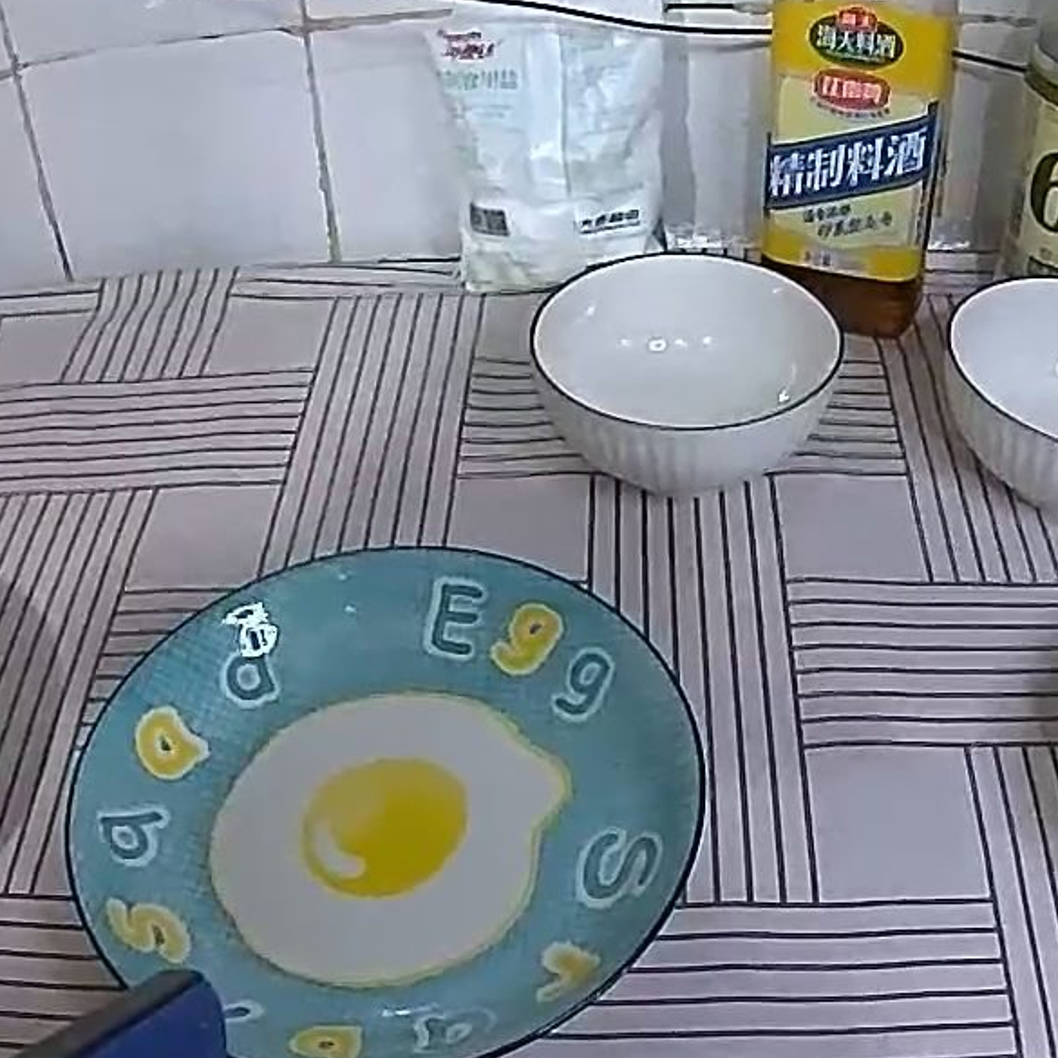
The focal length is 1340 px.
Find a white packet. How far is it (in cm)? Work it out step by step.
Location: (548, 105)
Opposite edges: (456, 150), (661, 150)
Span in the image = 661 − 456 = 205 px
Actual span ≈ 9.1 cm
Depth = focal length × actual span ÷ span in the image = 1340 × 9.1 ÷ 205 = 59.5 cm
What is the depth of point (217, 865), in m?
0.406
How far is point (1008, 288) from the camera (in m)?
0.528
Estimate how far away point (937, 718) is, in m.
0.452
